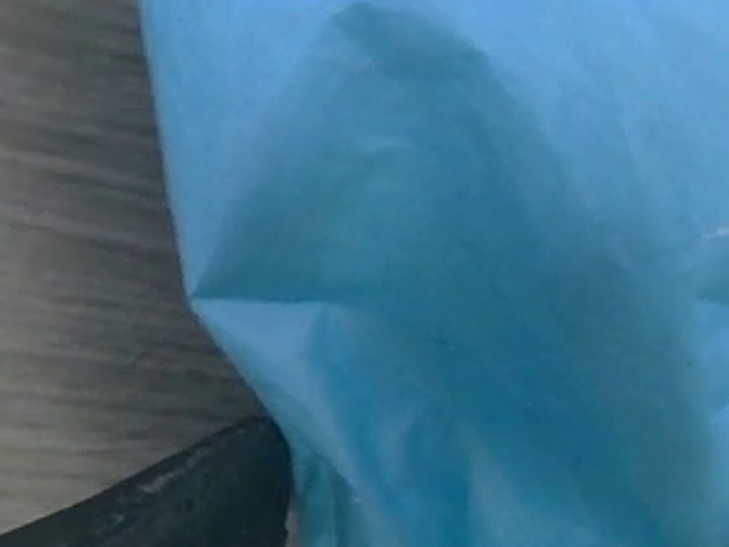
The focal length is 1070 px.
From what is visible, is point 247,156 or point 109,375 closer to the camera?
point 247,156

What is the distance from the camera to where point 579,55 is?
0.10 meters

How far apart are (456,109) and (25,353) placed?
73 mm

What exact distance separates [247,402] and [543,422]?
0.167ft

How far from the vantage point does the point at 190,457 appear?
0.428ft

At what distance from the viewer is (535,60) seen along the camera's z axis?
0.10 m

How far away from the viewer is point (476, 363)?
0.12 m

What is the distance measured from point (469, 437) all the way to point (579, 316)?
0.02m

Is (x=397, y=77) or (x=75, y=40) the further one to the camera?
(x=75, y=40)

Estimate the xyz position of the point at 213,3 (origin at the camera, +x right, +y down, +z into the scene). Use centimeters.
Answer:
(-1.3, -2.4, 10.3)

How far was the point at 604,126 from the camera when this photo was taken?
9.8 centimetres

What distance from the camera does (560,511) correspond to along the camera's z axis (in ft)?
0.40

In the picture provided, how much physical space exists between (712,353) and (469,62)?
0.04 meters

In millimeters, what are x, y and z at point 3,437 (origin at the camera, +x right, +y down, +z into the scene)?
(-45, 21, 150)

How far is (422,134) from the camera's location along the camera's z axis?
10.3 centimetres

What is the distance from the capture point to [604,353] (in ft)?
0.36

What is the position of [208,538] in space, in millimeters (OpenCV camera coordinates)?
(-17, 30, 125)

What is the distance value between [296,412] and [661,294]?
40mm

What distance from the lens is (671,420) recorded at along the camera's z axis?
0.11 meters

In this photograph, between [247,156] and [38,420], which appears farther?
[38,420]

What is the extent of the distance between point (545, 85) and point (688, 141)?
0.047 feet
